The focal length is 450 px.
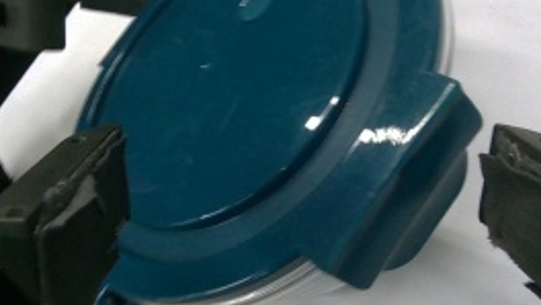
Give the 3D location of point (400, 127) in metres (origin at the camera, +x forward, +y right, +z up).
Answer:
(0.099, 0.029, 0.006)

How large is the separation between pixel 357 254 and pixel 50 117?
0.33 metres

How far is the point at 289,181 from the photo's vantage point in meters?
0.11

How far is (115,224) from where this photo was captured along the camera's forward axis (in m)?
0.09

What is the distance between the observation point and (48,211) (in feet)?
0.22

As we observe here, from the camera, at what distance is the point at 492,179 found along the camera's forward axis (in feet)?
0.30

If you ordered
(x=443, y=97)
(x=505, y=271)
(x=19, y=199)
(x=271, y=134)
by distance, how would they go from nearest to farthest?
(x=19, y=199) → (x=443, y=97) → (x=271, y=134) → (x=505, y=271)

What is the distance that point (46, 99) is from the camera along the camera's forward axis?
374mm

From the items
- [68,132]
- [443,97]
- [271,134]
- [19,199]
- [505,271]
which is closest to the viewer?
[19,199]

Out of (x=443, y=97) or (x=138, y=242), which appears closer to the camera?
(x=443, y=97)

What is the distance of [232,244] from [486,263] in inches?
3.30

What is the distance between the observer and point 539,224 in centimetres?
7.9

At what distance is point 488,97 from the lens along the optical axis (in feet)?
0.54

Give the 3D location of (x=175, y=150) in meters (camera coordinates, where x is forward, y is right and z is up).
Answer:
(0.139, -0.030, 0.001)

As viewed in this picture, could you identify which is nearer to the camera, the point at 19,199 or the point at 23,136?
the point at 19,199

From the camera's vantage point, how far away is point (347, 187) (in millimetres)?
101

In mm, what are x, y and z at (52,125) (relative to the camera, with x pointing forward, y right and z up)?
(346, -171, 21)

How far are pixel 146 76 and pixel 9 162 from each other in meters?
0.26

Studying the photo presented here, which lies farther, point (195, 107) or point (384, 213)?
point (195, 107)

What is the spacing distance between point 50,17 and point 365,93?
0.361 feet

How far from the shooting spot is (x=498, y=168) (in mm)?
88

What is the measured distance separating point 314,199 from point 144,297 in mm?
55

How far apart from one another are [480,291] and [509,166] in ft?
0.23
